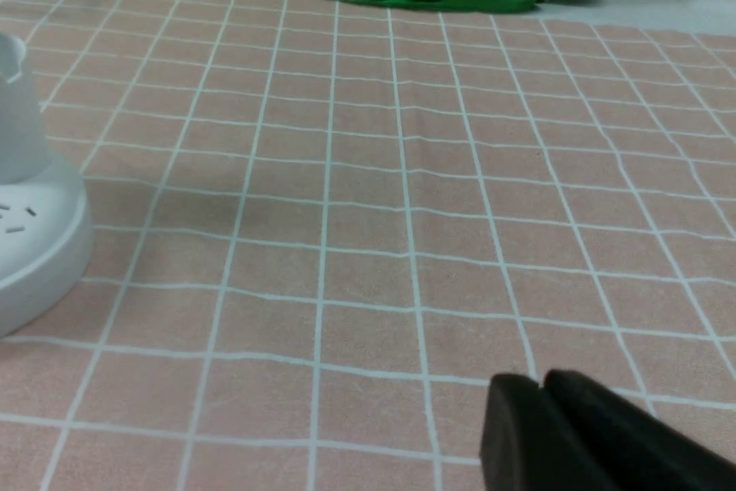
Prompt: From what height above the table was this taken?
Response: The camera is at 21.8 centimeters.

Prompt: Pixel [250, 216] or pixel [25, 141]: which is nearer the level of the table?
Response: Pixel [250, 216] is lower.

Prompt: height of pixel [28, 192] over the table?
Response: It's 3.1 centimeters up.

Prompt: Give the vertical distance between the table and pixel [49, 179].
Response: Its height is 3.1 centimeters.

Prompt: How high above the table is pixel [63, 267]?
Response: Its height is 1.6 centimeters.

